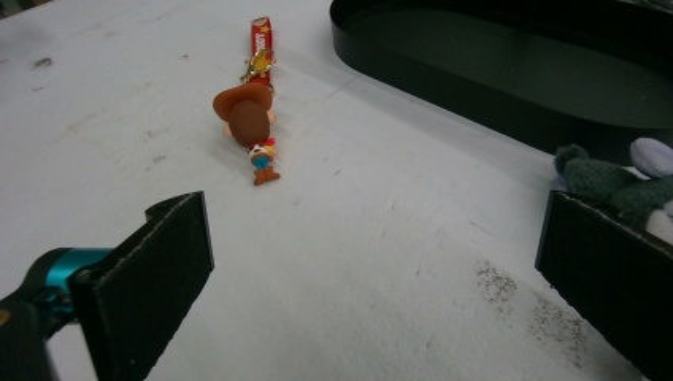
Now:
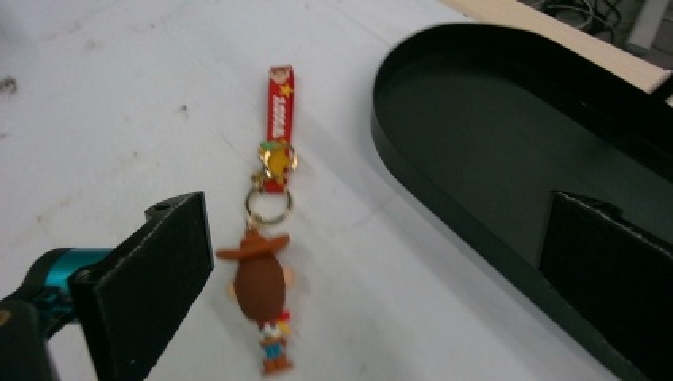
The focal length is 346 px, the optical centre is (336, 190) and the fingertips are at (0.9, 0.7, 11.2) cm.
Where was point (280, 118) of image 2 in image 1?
[262, 45]
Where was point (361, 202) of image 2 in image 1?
[328, 85]
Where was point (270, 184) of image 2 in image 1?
[255, 79]
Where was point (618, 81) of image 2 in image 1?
out of view
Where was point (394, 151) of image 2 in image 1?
[351, 39]
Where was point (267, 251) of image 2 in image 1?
[253, 96]
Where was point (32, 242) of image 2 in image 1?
[66, 140]
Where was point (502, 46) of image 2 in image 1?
out of view
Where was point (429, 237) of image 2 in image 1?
[384, 96]
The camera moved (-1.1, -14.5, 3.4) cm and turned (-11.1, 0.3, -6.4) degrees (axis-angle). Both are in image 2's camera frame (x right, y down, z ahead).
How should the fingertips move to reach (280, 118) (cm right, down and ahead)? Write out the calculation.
Match in image 1: (262, 45)
Lens distortion: small
Without the rotation = (262, 45) rotated by (11.1, -0.3, 6.4) degrees = (274, -51)
Disparity in y = -51 − 118 = -169 px
Pixels from centre = -51 − 190 = -241 px
Depth = (focal length × move down − pixels from centre × move ahead) ÷ disparity = (346 × (-14.5) − (-241) × 3.4) ÷ (-169) = (-5017 − (-819.4)) ÷ (-169) = -4197.6 ÷ (-169) = 24.8 cm
Right of the camera = (x − centre x) × depth ÷ focal length = (280 − 336) × 24.8 ÷ 346 = -4.0 cm
Down from the camera = (y − centre y) × depth ÷ focal length = (118 − 190) × 24.8 ÷ 346 = -5.2 cm
Offset = (right, down, depth) − fingertips = (-4.0, -5.2, 24.8) − (0.9, 0.7, 11.2) = (-4.9, -5.9, 13.6) cm
Between the fingers? no
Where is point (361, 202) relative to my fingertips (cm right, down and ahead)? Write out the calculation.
Match in image 1: (328, 85)
Lens distortion: small
Without the rotation = (328, 85) rotated by (11.1, -0.3, 6.4) degrees = (342, 6)
Disparity in y = 6 − 202 = -196 px
Pixels from centre = 6 − 190 = -184 px
Depth = (focal length × move down − pixels from centre × move ahead) ÷ disparity = (346 × (-14.5) − (-184) × 3.4) ÷ (-196) = (-5017 − (-625.6)) ÷ (-196) = -4391.4 ÷ (-196) = 22.4 cm
Right of the camera = (x − centre x) × depth ÷ focal length = (361 − 336) × 22.4 ÷ 346 = 1.6 cm
Down from the camera = (y − centre y) × depth ÷ focal length = (202 − 190) × 22.4 ÷ 346 = 0.8 cm
Offset = (right, down, depth) − fingertips = (1.6, 0.8, 22.4) − (0.9, 0.7, 11.2) = (0.7, 0.1, 11.2) cm
Between the fingers? no
